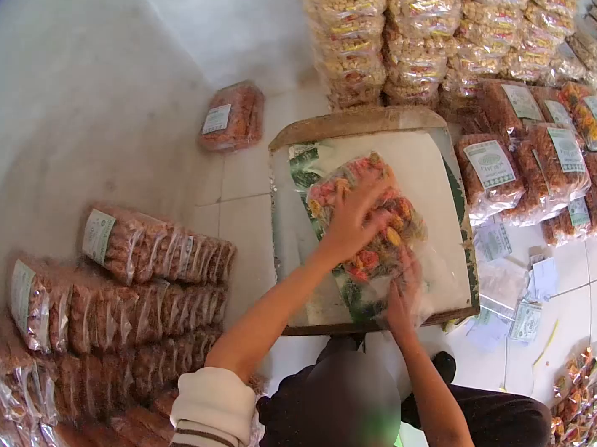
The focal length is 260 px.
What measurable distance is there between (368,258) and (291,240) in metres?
0.155

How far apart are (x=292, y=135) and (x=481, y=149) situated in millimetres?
402

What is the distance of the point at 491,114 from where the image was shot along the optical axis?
0.471 metres

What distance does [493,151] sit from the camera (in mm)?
418

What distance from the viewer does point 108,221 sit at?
38.8 centimetres

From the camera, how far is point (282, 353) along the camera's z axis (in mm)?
621

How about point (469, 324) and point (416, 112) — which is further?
point (469, 324)

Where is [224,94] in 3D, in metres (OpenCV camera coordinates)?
(-0.264, -0.448, 0.790)

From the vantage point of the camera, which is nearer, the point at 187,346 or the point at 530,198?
the point at 530,198

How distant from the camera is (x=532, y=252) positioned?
19.59 inches

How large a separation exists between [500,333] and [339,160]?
0.608m

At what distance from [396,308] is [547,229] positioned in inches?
23.28

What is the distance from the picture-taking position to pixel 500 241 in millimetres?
536

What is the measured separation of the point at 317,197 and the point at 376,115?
0.198 meters

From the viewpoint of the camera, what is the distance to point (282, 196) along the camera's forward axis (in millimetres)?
526

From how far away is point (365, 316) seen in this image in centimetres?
43.6

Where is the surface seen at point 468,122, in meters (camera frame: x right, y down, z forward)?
(0.469, -0.291, 0.572)

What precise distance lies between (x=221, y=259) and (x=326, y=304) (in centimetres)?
33.6

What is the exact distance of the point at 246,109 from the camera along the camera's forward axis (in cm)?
76.5

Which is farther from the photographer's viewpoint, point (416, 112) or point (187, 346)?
point (187, 346)

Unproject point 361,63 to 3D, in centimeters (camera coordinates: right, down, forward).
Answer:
(13.4, -36.2, 48.6)
